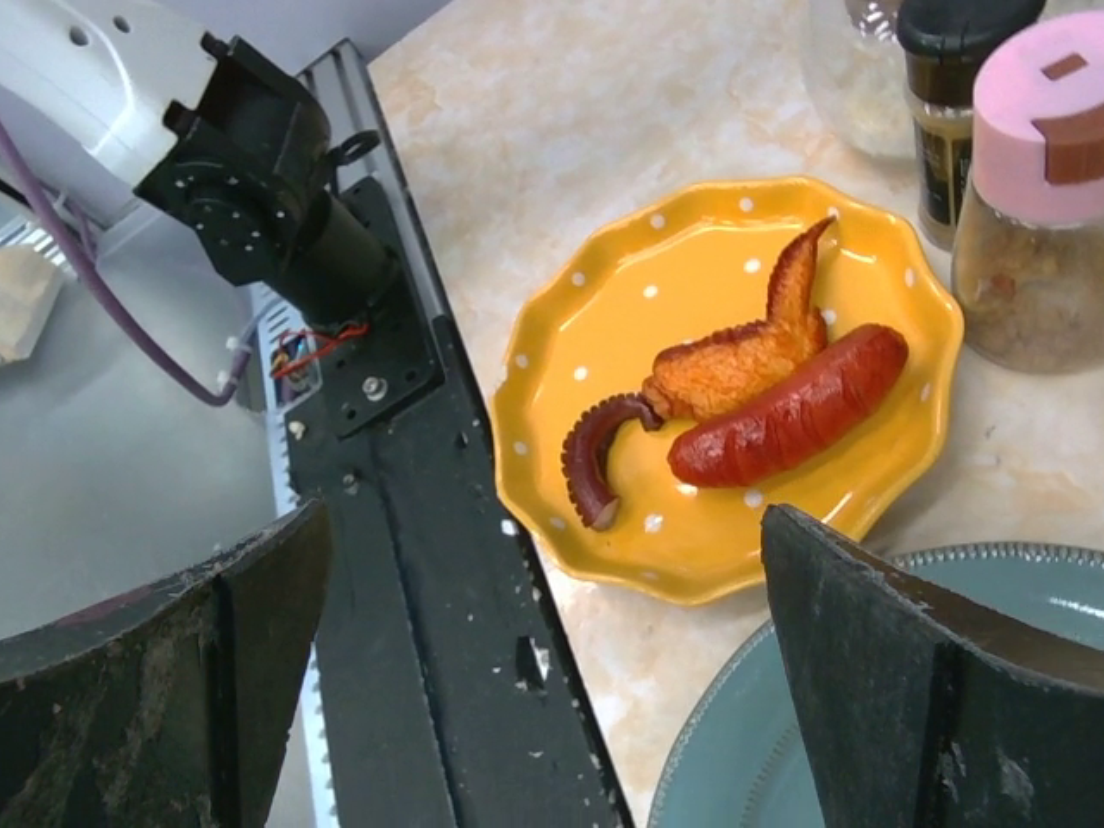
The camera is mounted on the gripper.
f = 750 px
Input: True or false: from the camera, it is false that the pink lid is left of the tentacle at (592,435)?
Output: true
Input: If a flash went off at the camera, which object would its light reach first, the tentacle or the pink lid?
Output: the pink lid
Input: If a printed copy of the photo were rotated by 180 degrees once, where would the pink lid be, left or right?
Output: left
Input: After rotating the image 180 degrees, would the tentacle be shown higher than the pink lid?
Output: yes
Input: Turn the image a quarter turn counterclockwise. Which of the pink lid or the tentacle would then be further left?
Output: the pink lid
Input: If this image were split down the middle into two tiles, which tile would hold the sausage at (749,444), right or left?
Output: right
